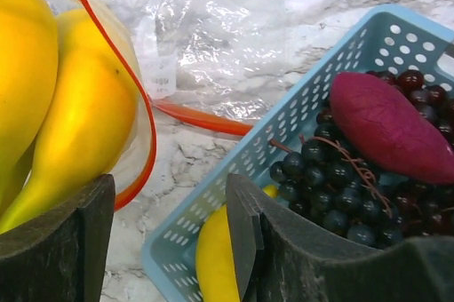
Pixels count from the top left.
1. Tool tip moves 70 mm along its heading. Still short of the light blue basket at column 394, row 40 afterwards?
yes
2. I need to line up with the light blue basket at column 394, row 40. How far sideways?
189 mm right
